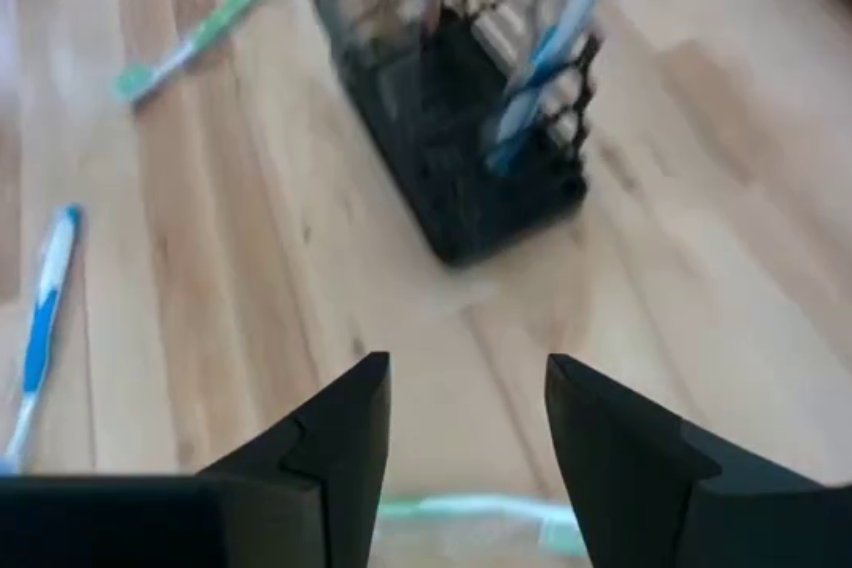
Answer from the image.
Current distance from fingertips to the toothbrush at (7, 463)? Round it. It measures 29 centimeters.
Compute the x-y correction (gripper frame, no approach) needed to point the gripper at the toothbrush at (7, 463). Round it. Move 23 centimeters to the left and 13 centimeters down.
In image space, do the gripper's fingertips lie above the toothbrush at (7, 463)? Yes.
